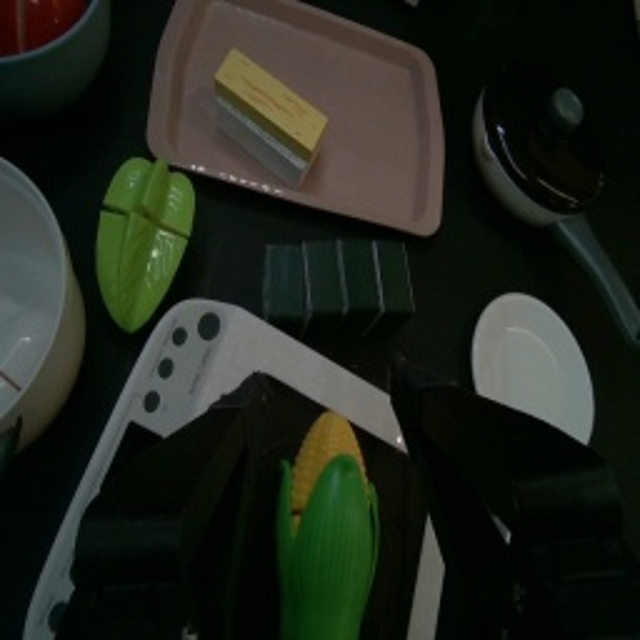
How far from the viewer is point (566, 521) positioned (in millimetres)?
71

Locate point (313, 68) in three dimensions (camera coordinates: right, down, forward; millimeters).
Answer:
(-6, -158, 323)

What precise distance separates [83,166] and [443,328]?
257 mm

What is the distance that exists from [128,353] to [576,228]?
326 mm

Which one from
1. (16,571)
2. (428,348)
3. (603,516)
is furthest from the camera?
(428,348)

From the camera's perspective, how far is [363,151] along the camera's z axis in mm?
309

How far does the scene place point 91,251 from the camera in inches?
9.39

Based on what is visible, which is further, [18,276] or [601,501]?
[18,276]

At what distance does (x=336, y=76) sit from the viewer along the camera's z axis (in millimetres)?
326

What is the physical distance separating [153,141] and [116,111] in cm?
3.6

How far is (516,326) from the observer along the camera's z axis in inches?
11.49

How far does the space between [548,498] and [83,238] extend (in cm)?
26.2

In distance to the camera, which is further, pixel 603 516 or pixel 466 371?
pixel 466 371

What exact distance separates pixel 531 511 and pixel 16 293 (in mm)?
254

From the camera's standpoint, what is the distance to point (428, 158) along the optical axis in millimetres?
320

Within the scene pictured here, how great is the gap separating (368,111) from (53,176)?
23.1 centimetres

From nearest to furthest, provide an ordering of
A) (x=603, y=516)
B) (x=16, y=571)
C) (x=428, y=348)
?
(x=603, y=516) < (x=16, y=571) < (x=428, y=348)

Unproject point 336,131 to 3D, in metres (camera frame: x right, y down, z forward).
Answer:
(0.012, -0.113, 0.309)

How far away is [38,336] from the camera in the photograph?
0.212 metres

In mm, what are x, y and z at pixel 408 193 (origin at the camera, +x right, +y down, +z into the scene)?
(69, -76, 308)

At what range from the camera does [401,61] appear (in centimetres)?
34.5

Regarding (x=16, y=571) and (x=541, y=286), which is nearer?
(x=16, y=571)

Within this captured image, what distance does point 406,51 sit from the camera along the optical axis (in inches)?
13.46
